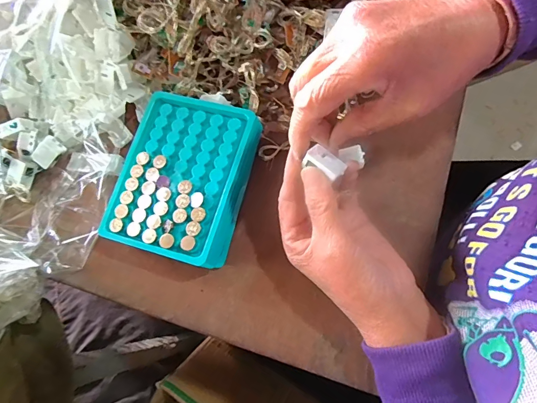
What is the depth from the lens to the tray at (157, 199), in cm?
31.5
